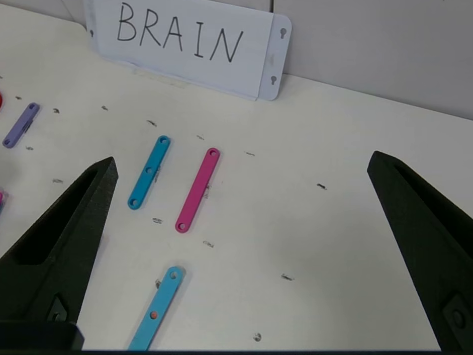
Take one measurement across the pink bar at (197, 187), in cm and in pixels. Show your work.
True span ≈ 12.9 cm
Endpoints: (179, 232), (215, 148)
Apparent span = √((215 − 179)² + (232 − 148)²) = 91 px
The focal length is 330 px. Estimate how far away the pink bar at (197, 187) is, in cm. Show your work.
Depth = focal length × true span / apparent span = 330 × 12.9 / 91 = 46.8 cm
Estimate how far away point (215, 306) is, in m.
0.39
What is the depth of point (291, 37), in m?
0.45
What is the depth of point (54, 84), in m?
0.57
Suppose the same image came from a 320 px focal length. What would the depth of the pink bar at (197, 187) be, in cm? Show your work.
Depth = focal length × true span / apparent span = 320 × 12.9 / 91 = 45.4 cm
